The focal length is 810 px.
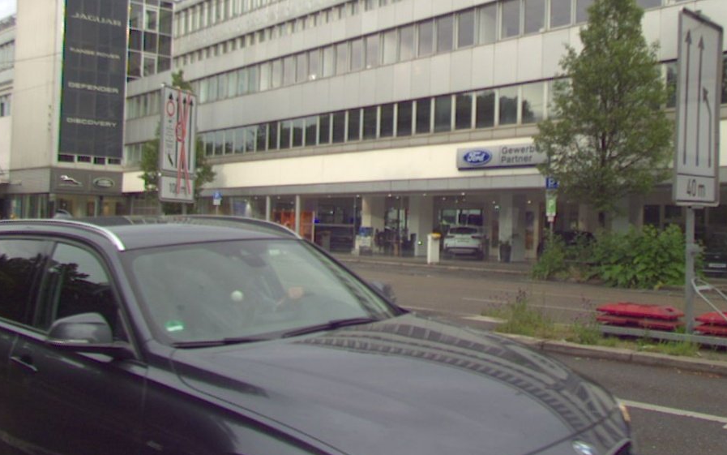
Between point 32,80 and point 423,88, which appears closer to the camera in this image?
point 423,88

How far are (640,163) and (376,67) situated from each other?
66.4 feet

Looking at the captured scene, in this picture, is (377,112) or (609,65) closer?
(609,65)

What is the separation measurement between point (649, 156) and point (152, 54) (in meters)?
48.0

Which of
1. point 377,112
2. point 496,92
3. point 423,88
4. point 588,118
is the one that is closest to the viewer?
point 588,118

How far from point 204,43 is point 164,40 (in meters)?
4.99

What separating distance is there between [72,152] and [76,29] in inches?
348

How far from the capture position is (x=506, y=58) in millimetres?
32480

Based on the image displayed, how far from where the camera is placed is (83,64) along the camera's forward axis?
59906 millimetres

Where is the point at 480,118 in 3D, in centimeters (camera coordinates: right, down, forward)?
(579, -526, 3995)

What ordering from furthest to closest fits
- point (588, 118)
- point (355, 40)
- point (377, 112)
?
point (377, 112) → point (355, 40) → point (588, 118)

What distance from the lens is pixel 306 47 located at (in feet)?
142

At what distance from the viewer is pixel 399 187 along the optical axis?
37.3 meters

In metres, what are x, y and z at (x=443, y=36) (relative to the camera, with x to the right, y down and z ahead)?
(3.88, -9.00, 38.78)

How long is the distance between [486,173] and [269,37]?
25824 mm

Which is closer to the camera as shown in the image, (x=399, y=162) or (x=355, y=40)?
(x=399, y=162)

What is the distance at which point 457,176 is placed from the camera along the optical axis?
3434 cm

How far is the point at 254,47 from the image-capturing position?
54.7m

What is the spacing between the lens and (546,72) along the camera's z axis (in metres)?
30.7

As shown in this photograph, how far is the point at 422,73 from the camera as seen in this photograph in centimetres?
3612

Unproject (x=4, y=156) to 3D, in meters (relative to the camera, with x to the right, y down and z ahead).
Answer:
(-29.15, -5.70, 65.93)

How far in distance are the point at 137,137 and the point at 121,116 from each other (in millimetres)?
3033

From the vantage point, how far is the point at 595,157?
24838mm
